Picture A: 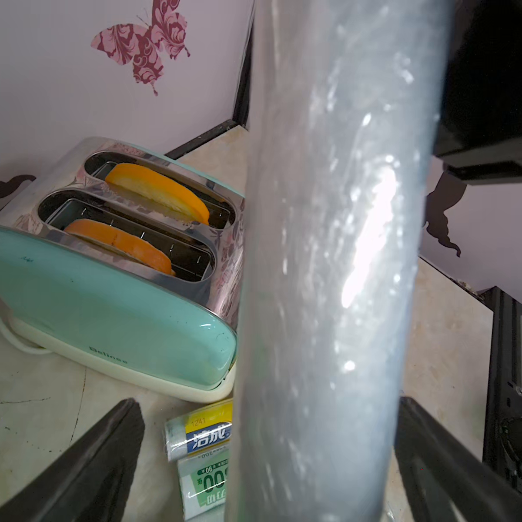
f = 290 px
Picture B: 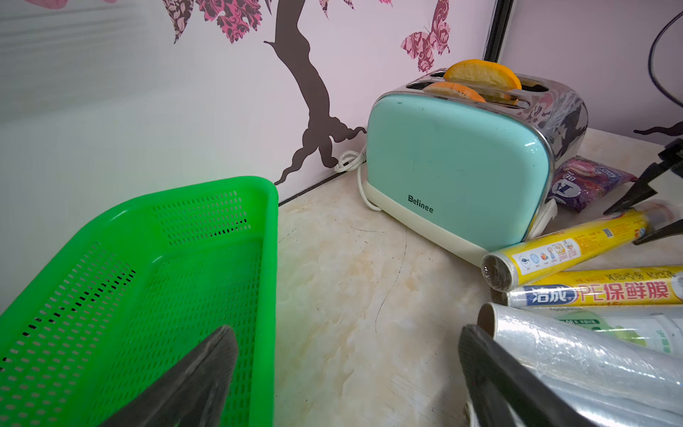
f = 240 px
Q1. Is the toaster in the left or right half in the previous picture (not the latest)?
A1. left

